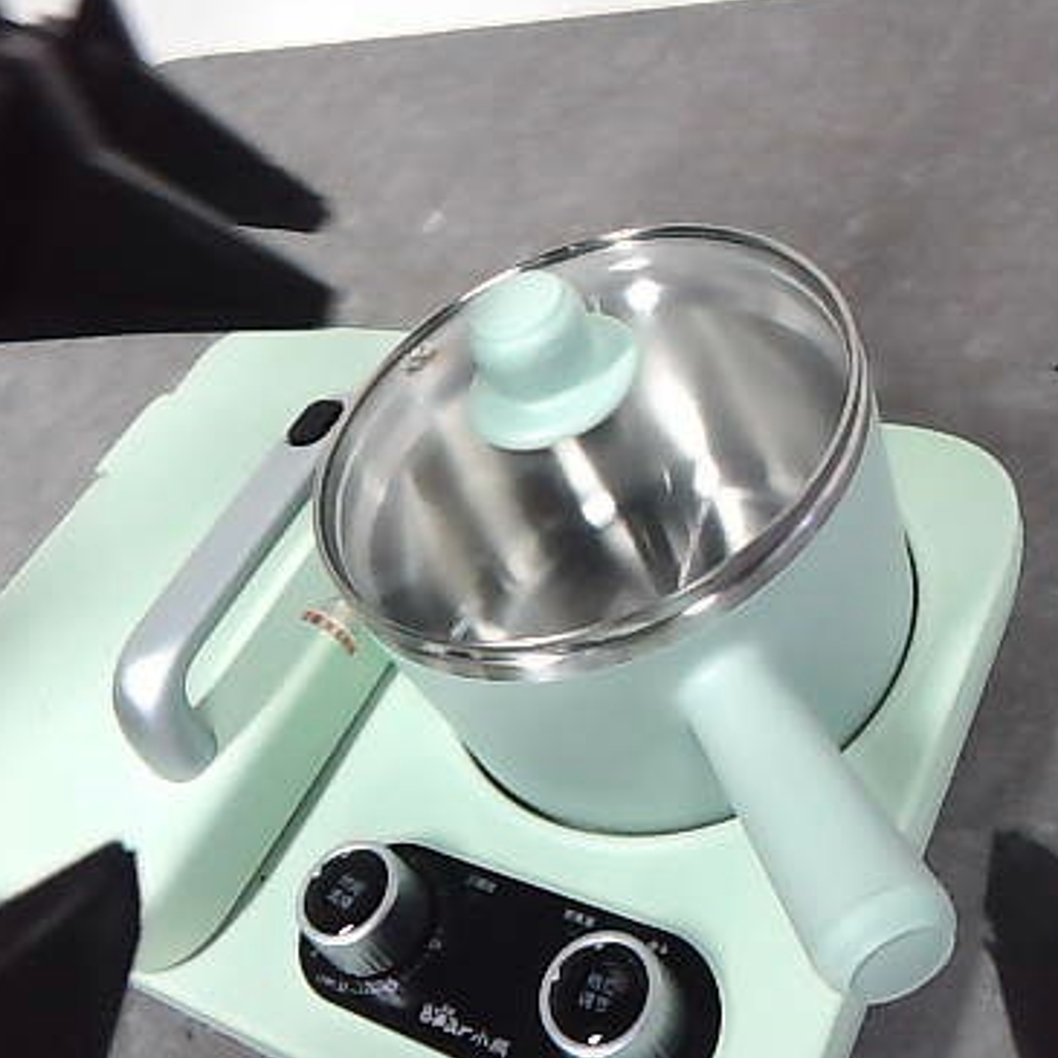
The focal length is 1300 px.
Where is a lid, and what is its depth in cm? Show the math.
Location: (592, 453)
Opposite edges: (344, 584), (848, 315)
Size in the image = √((848 - 344)² + (584 - 315)²) = 571 px
Physical size ≈ 14.9 cm
Depth = focal length · physical size / size in the image = 1300 · 14.9 / 571 = 33.9 cm
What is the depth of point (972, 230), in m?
0.566
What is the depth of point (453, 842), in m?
0.392
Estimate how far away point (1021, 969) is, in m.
0.112
